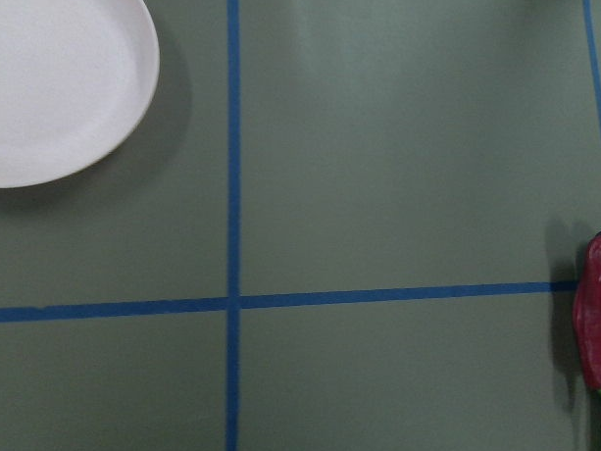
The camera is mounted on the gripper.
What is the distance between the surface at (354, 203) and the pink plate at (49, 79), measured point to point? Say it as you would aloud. Twenty-five centimetres.
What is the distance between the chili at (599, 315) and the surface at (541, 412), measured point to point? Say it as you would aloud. Ten centimetres.
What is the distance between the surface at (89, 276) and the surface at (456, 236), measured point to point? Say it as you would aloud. Thirty centimetres.
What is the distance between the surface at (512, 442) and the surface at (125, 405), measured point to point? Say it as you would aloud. Thirty-three centimetres.
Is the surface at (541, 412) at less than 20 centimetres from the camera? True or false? False.
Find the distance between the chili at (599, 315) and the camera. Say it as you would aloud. Thirty-nine centimetres.
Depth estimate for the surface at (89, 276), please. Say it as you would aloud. Thirty-two centimetres.
